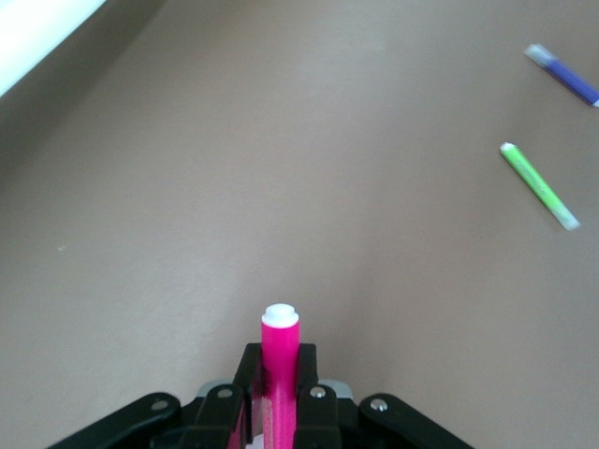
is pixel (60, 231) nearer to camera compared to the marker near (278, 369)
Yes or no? no
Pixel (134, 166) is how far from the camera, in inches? That's 14.2 inches.
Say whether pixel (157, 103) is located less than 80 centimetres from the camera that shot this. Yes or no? yes
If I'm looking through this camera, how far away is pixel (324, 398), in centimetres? That's 11.4 centimetres.
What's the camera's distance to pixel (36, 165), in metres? 0.342 metres.
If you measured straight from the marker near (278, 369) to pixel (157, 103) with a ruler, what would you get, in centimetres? Looks like 33.8 centimetres.
